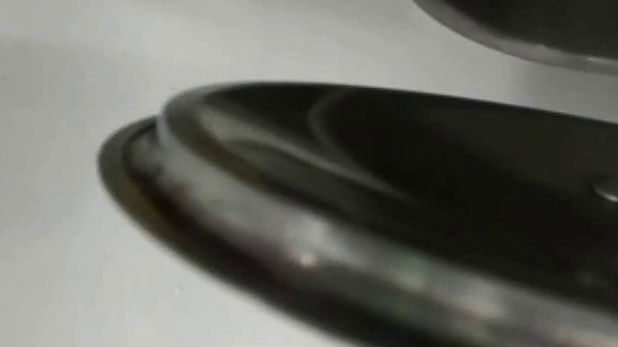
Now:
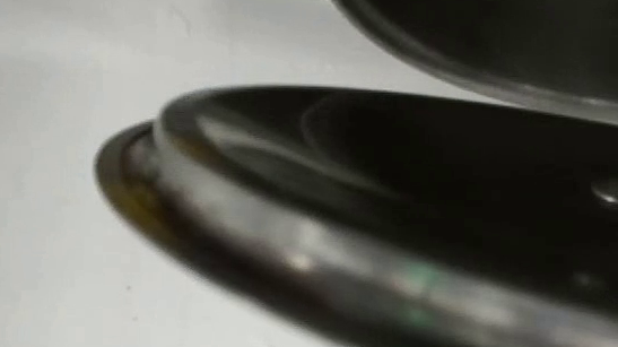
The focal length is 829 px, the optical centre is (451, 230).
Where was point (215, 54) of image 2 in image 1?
[251, 18]
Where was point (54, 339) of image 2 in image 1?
[116, 268]
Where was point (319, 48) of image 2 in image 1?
[342, 15]
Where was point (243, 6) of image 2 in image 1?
out of view
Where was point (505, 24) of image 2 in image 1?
out of view
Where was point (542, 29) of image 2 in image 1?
out of view
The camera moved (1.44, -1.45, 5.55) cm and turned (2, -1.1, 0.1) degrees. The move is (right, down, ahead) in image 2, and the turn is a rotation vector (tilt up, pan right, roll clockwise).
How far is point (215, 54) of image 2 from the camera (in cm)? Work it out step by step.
Same point in image 1: (251, 18)
Lens distortion: small
Corrected for the turn = (251, 18) rotated by (-2, 1.1, -0.1) degrees = (269, 50)
Shift in x = 269 - 215 = 54 px
Pixels from centre = 269 - 451 = -182 px
Depth = (focal length · move right - pixels from centre · move ahead) / shift = (829 · 1.44 - (-182) · 5.55) / 54 = (1193.76 - (-1010.1)) / 54 = 2203.86 / 54 = 40.8 cm
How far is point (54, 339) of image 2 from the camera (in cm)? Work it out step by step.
Same point in image 1: (116, 268)
Lens distortion: small
Corrected for the turn = (116, 268) rotated by (-2, 1.1, -0.1) degrees = (134, 297)
Shift in x = 134 - 54 = 80 px
Pixels from centre = 134 - 451 = -317 px
Depth = (focal length · move right - pixels from centre · move ahead) / shift = (829 · 1.44 - (-317) · 5.55) / 80 = (1193.76 - (-1759.35)) / 80 = 2953.11 / 80 = 36.9 cm
